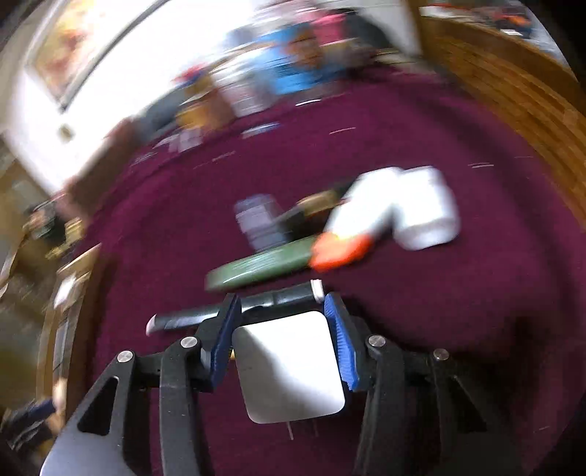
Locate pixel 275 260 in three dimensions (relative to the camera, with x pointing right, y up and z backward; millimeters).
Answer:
(-3, -12, -143)

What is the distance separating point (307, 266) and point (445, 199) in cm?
9.6

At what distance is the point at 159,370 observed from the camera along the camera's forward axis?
0.06m

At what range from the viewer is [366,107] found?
219 mm

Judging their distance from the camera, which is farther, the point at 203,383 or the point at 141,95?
the point at 141,95

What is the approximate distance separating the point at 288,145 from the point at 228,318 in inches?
7.92

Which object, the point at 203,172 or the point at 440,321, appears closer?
the point at 440,321

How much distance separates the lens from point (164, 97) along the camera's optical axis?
1.21 metres

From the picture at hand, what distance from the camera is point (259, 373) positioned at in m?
0.09

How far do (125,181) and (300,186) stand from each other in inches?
21.70

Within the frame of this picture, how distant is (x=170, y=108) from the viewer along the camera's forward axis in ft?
3.93

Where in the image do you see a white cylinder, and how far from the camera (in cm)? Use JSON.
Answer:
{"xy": [425, 205], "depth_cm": 10.7}

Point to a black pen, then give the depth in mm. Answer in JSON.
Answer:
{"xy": [278, 298], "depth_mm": 122}

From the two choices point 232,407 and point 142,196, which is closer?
point 232,407

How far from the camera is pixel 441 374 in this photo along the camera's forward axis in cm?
5.2

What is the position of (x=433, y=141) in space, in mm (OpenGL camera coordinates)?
(138, 90, -155)

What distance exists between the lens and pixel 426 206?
0.11m

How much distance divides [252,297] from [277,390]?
0.190ft

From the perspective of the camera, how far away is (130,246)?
27.0cm
